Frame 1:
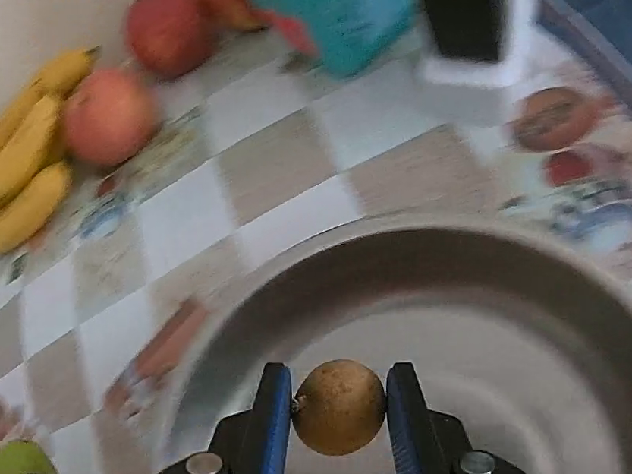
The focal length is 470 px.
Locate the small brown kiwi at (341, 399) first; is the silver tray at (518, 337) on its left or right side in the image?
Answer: right
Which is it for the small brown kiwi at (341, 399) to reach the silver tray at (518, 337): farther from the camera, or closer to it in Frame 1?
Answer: farther
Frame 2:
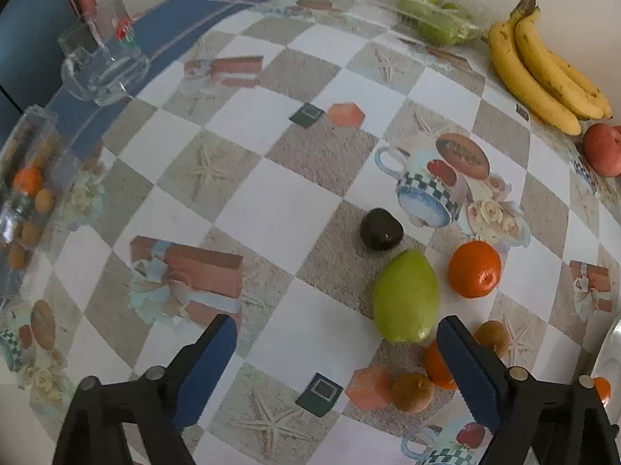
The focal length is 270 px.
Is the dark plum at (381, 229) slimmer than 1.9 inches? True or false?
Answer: true
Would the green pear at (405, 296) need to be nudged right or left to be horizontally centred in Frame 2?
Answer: left
